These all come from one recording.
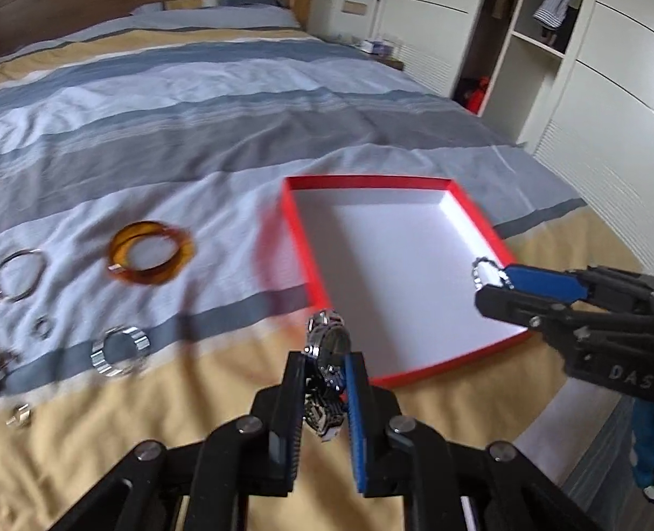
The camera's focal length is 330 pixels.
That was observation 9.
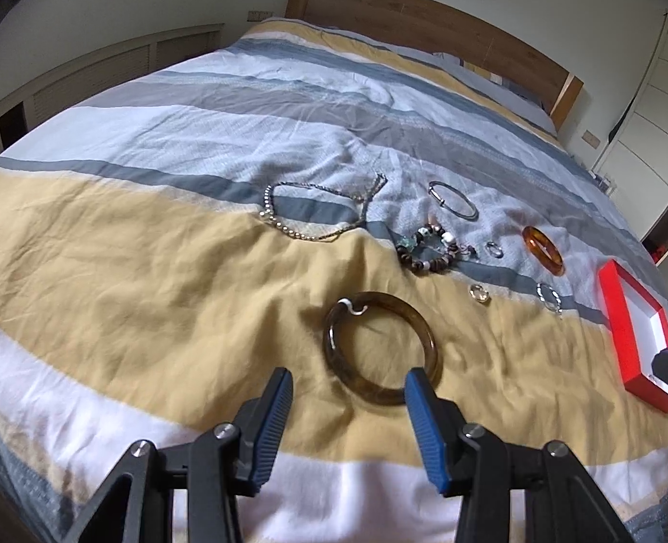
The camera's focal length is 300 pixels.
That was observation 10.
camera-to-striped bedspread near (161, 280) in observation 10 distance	17 cm
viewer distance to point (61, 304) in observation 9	21 cm
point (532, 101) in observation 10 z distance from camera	124 cm
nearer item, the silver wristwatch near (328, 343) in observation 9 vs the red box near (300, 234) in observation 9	the silver wristwatch
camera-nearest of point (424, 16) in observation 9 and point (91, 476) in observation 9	point (91, 476) in observation 9
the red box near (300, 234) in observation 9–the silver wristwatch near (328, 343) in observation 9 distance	15 cm
